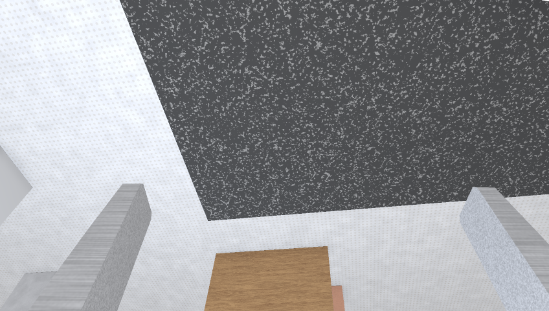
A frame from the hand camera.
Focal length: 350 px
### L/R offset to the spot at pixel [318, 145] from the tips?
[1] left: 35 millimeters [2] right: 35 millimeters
2

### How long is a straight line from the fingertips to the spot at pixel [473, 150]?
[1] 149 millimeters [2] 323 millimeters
2

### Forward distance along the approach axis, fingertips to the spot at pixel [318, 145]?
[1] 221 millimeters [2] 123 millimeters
1

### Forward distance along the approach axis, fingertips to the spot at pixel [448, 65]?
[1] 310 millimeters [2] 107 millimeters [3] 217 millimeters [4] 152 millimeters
3

